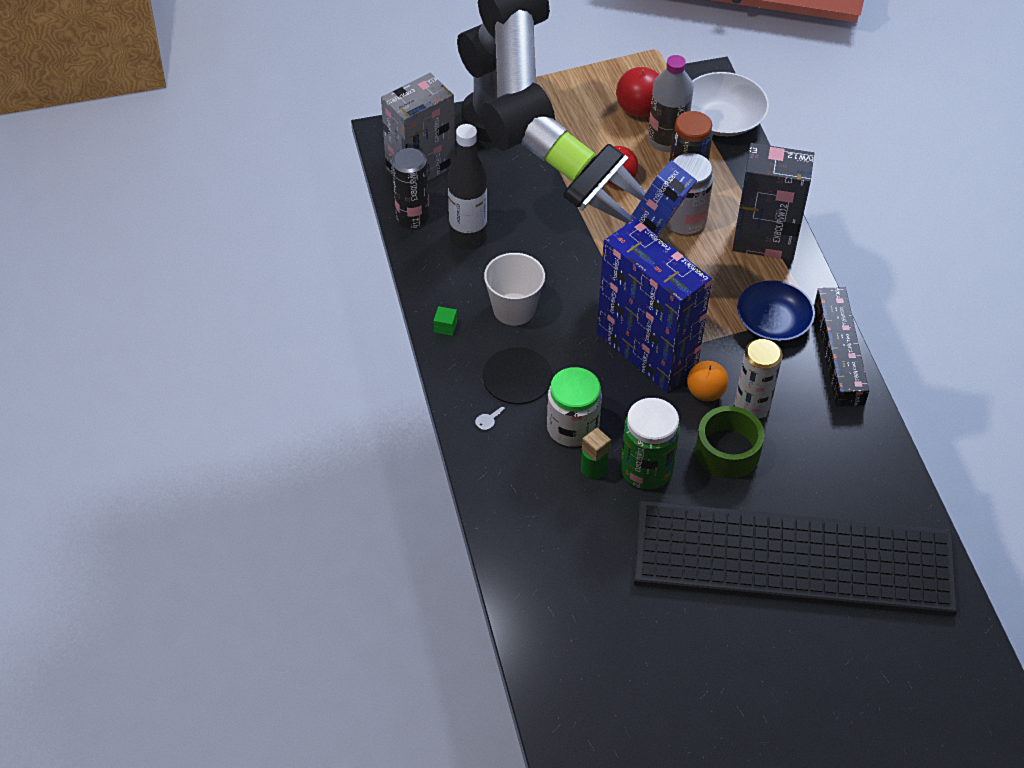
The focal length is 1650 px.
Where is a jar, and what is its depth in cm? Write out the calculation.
Location: (697, 198)
Edge pixels: (686, 233), (694, 154)
Apparent size = √((694 − 686)² + (233 − 154)²) = 79 px
Physical size ≈ 12.7 cm
Depth = focal length × physical size / apparent size = 1650 × 12.7 / 79 = 265.3 cm
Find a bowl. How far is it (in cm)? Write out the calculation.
Location: (729, 102)
Edge pixels: (692, 104), (768, 104)
Apparent size = 768 − 692 = 76 px
Physical size ≈ 12.8 cm
Depth = focal length × physical size / apparent size = 1650 × 12.8 / 76 = 277.9 cm
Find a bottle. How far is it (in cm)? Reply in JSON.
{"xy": [467, 193], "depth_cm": 250.5}
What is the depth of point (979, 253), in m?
3.491
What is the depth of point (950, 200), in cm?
358.3
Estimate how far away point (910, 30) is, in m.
3.911
